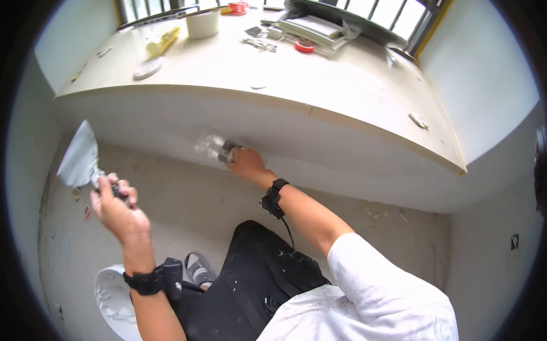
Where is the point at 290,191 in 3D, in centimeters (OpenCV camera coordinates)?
(3.8, 4.7, 39.1)

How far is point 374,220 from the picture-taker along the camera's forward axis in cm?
80.6

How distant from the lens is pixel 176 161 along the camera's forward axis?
0.808 meters

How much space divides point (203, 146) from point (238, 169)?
0.482 ft

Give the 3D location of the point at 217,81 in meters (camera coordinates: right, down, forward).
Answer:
(-0.122, -0.192, 0.338)

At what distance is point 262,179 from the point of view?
1.365 ft

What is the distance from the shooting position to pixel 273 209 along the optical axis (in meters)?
0.433

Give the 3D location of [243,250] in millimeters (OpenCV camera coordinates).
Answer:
(-94, 247, 504)

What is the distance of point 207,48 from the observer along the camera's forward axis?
16.08 inches

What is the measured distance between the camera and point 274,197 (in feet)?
1.316

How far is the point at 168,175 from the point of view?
0.788 meters

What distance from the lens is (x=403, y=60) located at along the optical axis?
598 millimetres

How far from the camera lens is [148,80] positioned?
12.98 inches

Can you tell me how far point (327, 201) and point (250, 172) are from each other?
0.532 meters
